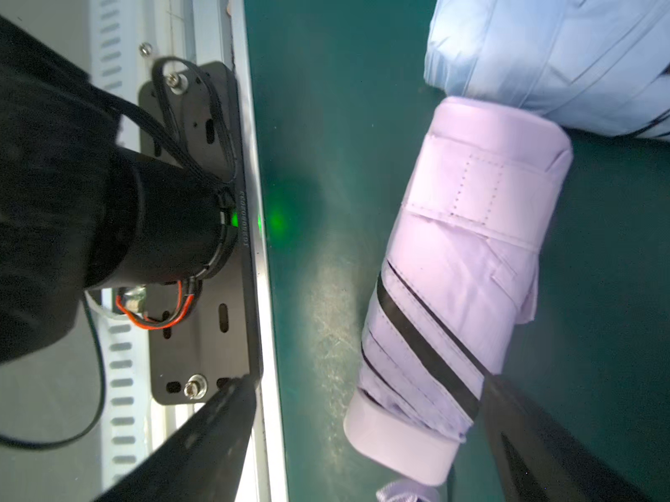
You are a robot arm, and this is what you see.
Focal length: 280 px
Prompt: Find the offset of the pale blue umbrella at 592,65 from the fingertip point, expressed in the gripper frame.
Response: 0.094 m to the right, 0.096 m up, 0.073 m forward

Prompt: Give me the in-plane correction for aiming the gripper at the lilac umbrella at 462,260.
Response: 0.040 m to the right, 0.030 m up

Prompt: How far ahead of the fingertips, along the approach axis, is the lilac umbrella at 462,260?
Response: 0.038 m

